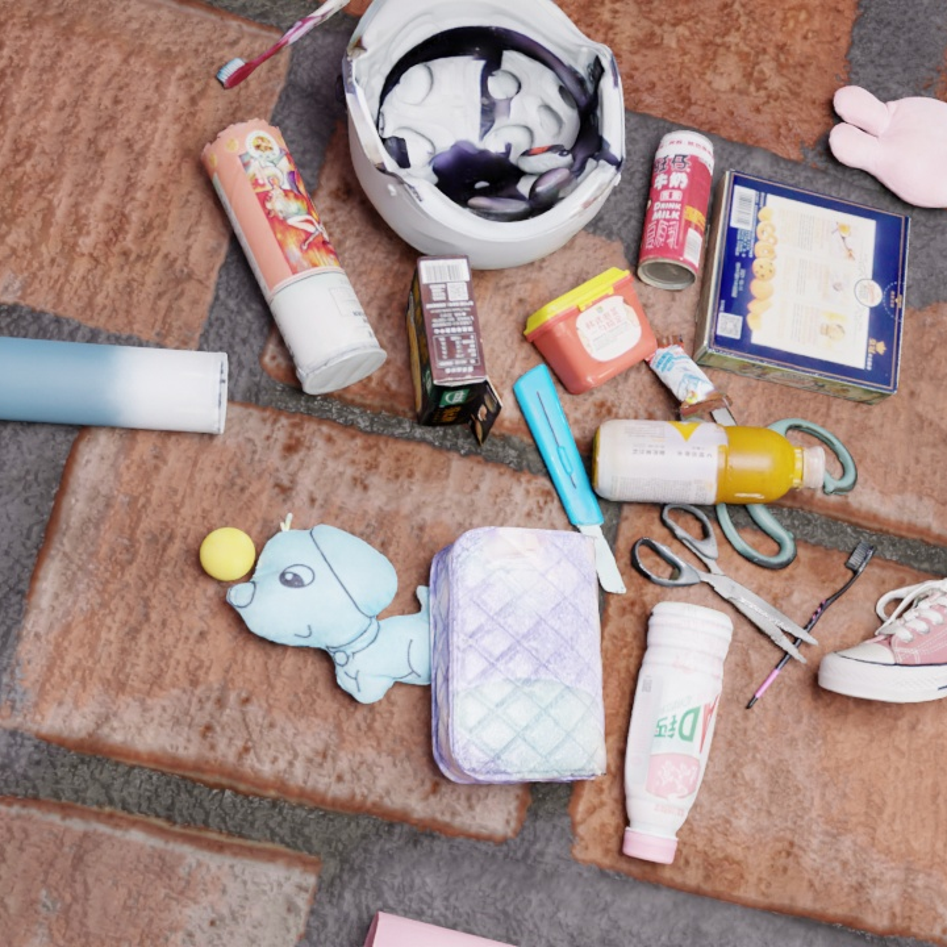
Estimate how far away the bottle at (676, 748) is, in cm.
94.9
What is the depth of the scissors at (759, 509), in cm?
104.5
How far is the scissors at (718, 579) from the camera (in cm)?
101.0
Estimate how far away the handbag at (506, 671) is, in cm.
93.0
